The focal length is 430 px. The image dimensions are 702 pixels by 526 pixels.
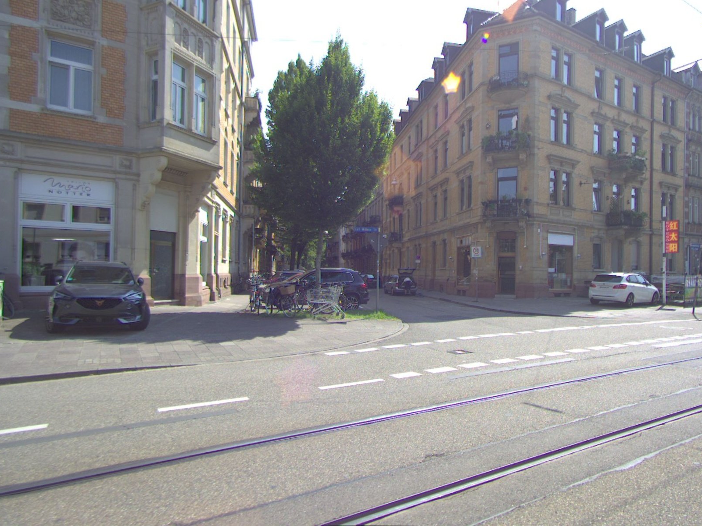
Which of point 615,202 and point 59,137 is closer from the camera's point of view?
point 59,137

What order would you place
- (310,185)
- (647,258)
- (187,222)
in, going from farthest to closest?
(647,258), (187,222), (310,185)

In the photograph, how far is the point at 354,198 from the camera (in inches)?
560

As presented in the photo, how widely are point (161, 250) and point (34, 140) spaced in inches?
191

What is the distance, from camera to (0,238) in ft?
42.2

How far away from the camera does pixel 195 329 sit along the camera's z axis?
969cm

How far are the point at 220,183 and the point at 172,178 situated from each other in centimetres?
732

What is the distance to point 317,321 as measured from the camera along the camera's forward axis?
38.1ft

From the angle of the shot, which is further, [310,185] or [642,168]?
[642,168]

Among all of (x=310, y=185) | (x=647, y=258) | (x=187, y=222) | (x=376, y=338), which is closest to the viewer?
(x=376, y=338)

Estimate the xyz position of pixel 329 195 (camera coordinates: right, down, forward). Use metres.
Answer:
(-0.67, -2.03, 13.54)

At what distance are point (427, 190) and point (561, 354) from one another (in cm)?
2964

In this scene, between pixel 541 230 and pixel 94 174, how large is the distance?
72.7 ft

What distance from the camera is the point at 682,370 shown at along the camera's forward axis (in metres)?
6.30

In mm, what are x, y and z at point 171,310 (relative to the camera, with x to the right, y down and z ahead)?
(-5239, 1341, 12847)

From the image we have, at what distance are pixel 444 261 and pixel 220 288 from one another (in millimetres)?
16465

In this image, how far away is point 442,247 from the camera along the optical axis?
108 ft

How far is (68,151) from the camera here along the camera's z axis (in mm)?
13681

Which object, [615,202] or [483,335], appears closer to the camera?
[483,335]

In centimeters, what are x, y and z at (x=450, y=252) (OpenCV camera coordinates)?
(697, -68, 3006)

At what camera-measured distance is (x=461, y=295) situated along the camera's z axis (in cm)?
2489

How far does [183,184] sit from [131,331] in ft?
28.7

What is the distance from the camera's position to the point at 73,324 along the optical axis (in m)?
9.55
